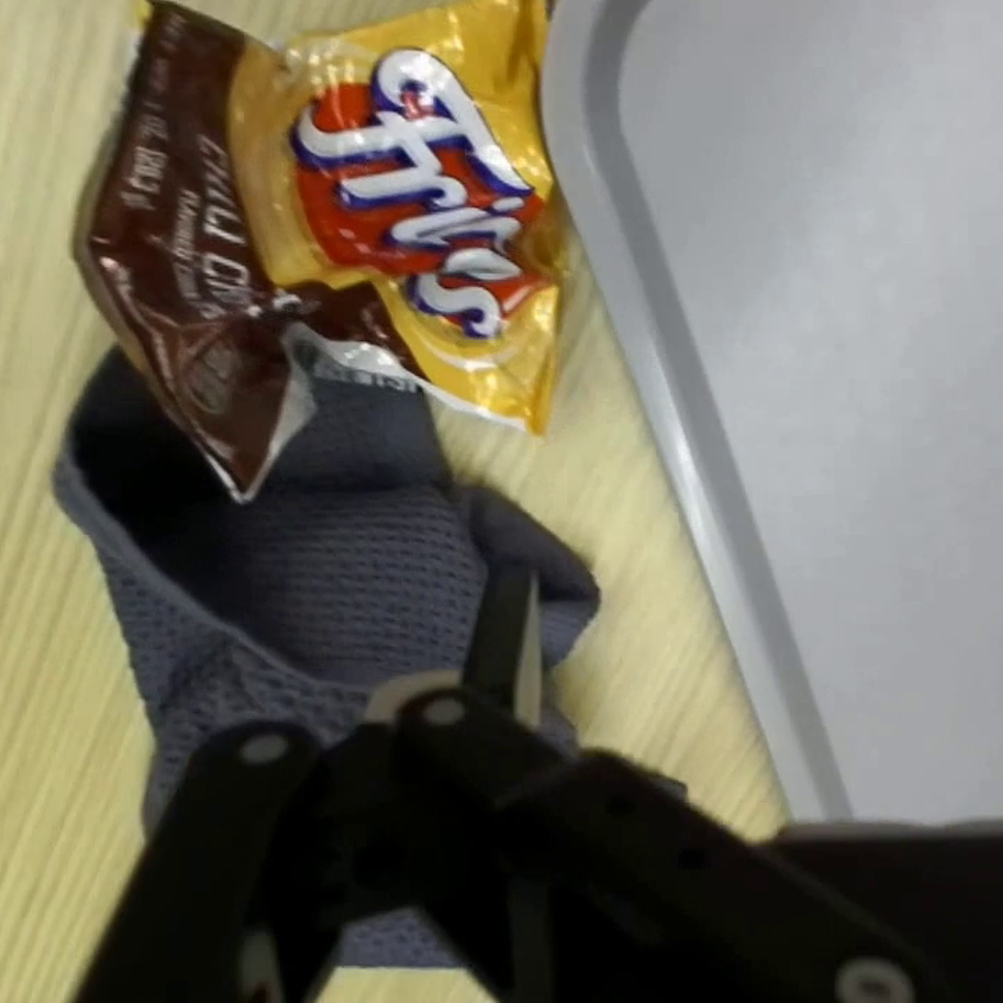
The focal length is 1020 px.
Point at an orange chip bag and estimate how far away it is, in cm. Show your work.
Position in the image: (323, 227)
Endpoints: (75, 252), (559, 248)
Size in pixels = √((559 - 75)² + (252 - 248)²) = 484 px
Actual size ≈ 11.8 cm
Depth = focal length × actual size / size in pixels = 1020 × 11.8 / 484 = 24.9 cm
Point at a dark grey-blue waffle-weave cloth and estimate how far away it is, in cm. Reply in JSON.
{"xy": [293, 596], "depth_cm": 28.0}
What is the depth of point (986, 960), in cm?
8.3
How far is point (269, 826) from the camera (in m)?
0.10
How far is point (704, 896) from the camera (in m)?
0.08
